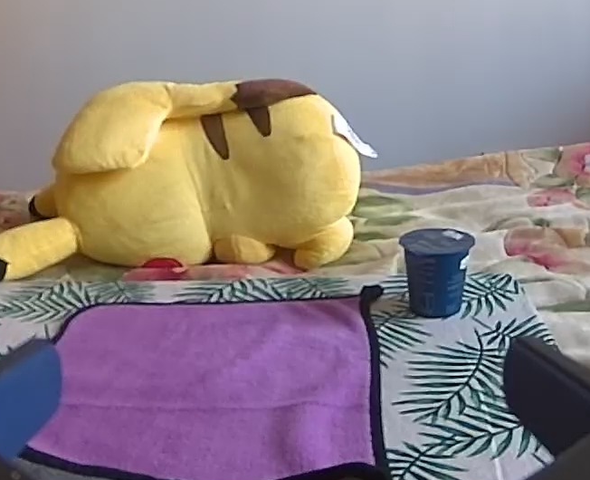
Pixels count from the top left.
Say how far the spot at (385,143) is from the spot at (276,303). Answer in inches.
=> 47.3 in.
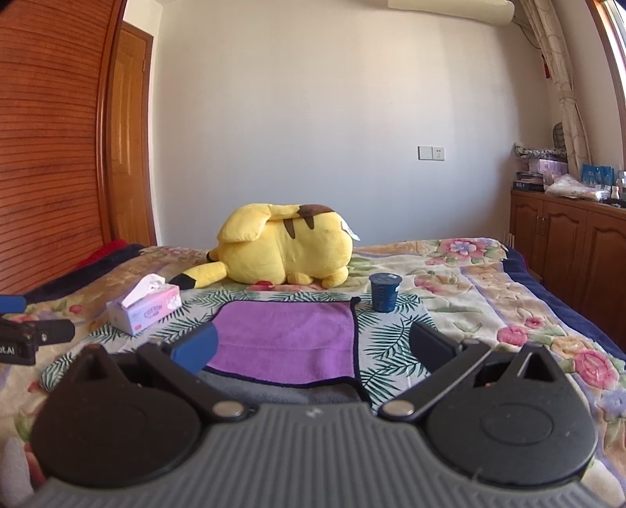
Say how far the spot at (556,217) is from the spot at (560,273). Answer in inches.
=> 10.9 in.
